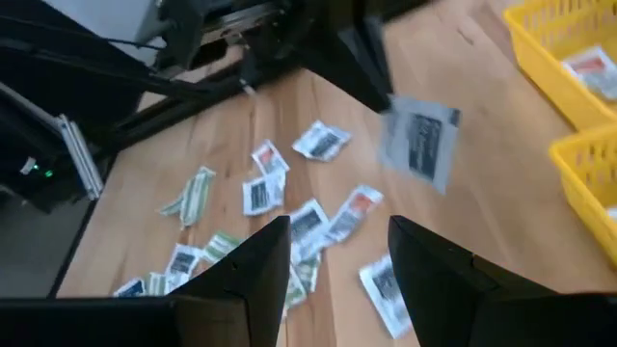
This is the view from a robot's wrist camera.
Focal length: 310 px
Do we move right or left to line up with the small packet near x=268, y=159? left
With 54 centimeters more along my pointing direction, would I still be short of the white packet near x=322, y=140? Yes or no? No.
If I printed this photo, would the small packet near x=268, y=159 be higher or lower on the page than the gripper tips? Higher.
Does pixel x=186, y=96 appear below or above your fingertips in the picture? Above.
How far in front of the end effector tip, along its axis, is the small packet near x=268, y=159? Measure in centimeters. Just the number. 28.2
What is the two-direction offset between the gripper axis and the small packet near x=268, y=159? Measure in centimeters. left: 7.1, then down: 6.6
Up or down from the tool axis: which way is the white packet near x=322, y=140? down
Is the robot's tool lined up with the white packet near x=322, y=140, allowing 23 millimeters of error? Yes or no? No.
